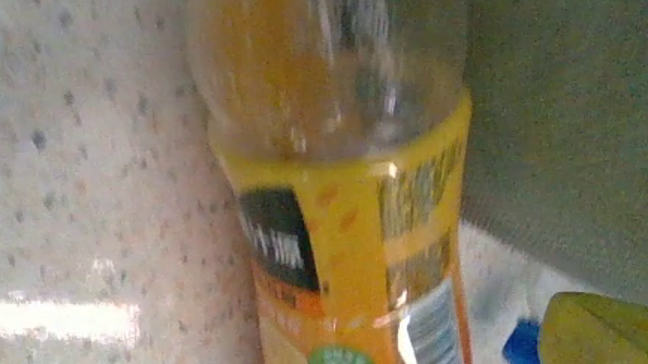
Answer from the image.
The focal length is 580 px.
<question>How far ahead of the fingertips, in the direction they point, is the bottle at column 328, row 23 (centimeters)? Number only.</question>
<answer>4.1</answer>
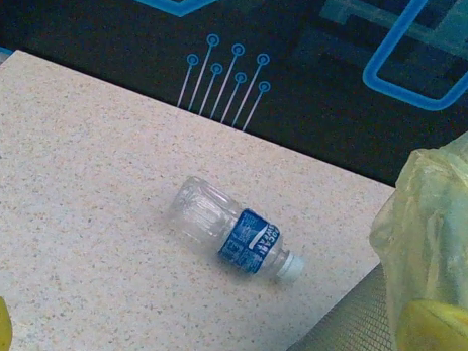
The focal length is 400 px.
<question>How far ahead of the fingertips, in the direction they point, is the bottle (centimeters)? Number only.</question>
<answer>29.0</answer>
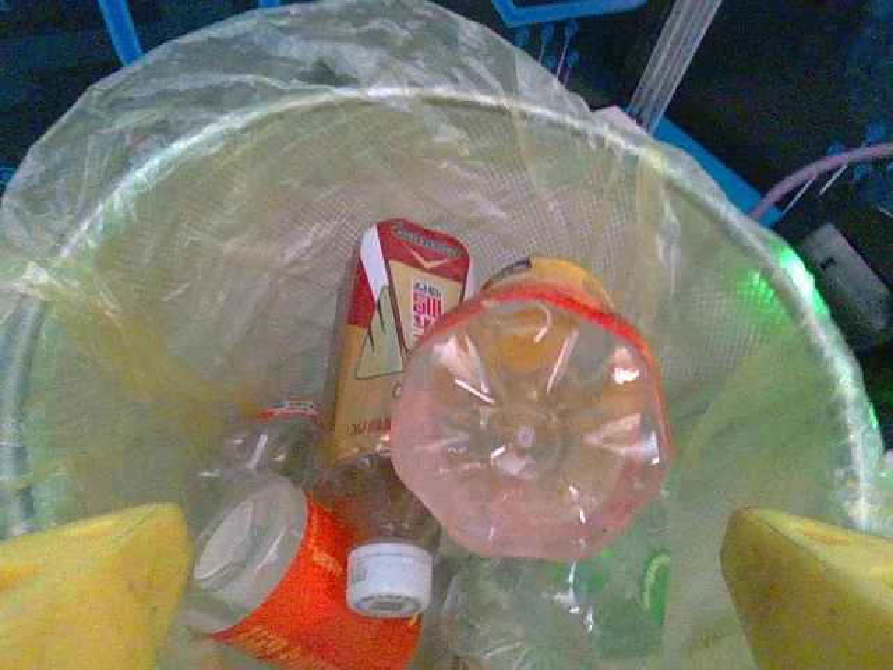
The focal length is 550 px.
<question>How far ahead of the fingertips, in the direction they point, is the bottle at column 532, row 440 (centimeters)? Number only.</question>
<answer>2.9</answer>
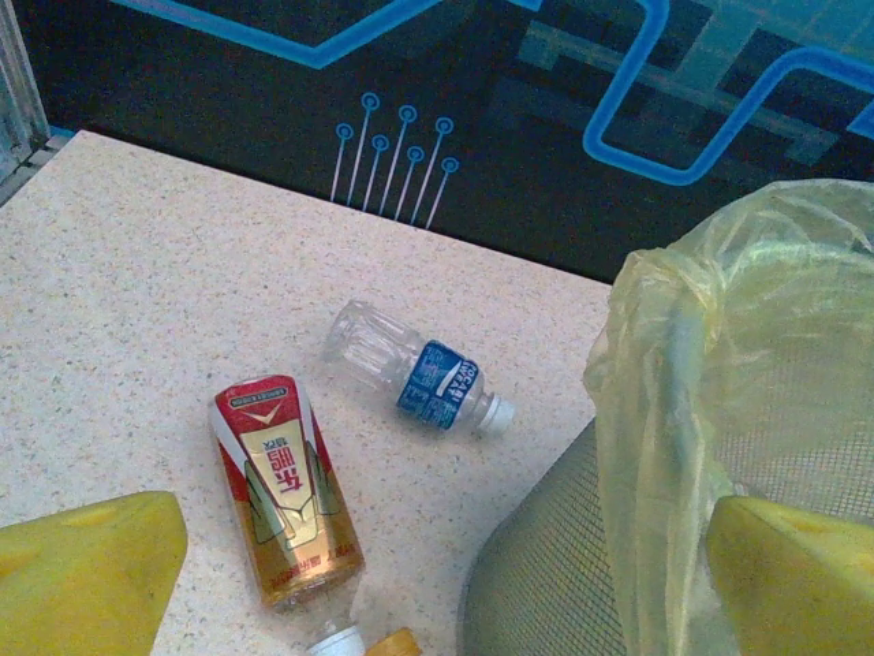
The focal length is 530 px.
<question>How far ahead of the fingertips, in the direction they point, is the red-gold label (centimeters)? Number only.</question>
<answer>16.2</answer>
